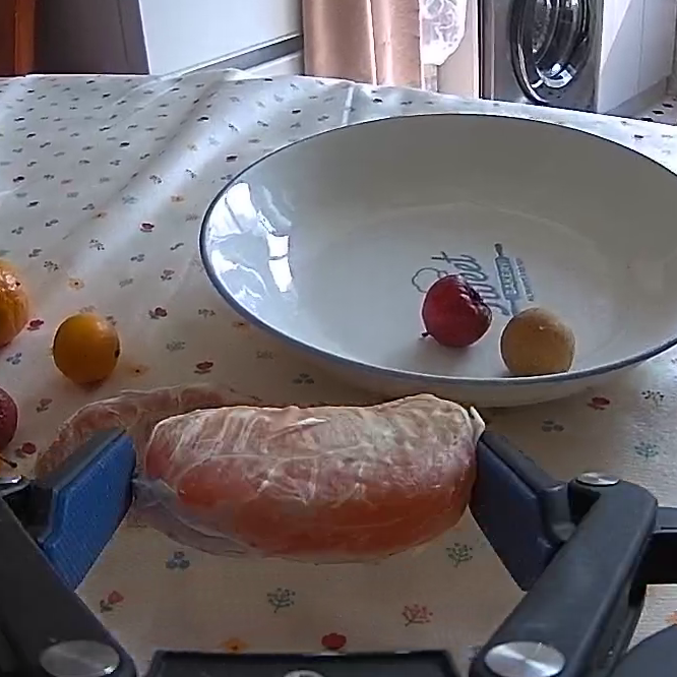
Q: To line the brown fruit at <538, 343> up horizontally with the peeled segment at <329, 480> in the image, which way should it slide, right or left?
A: left
Q: Dragging both straight at the camera, does the peeled segment reach it before the brown fruit at <538, 343>?
A: yes
Q: Suppose the brown fruit at <538, 343> gets towed away from the peeled segment. Which side of the brown fruit at <538, 343> is at the back, right or left?
A: left
Q: Does the brown fruit at <538, 343> fall short of being as close to the camera as the peeled segment?
A: yes
